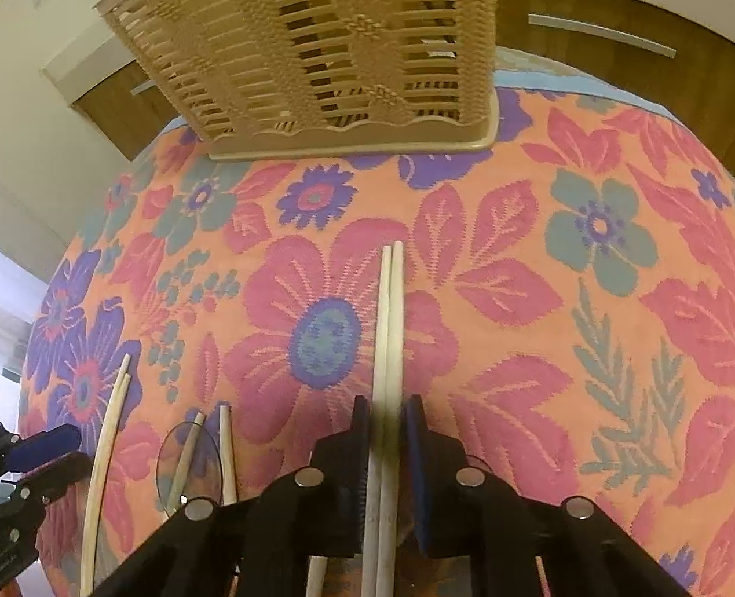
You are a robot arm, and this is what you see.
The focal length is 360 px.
camera depth of the point at 614,330 ... 0.117 m
the point at 620,229 / the point at 614,330 distance ... 0.051 m
camera range to the point at 620,229 ... 0.133 m
the point at 105,425 distance from viewpoint ... 0.152 m
range the point at 633,410 to the point at 676,381 ... 0.026 m
closer to viewer the point at 633,410 vs the point at 441,471 ... The point at 441,471
the point at 503,73 depth ... 0.193 m
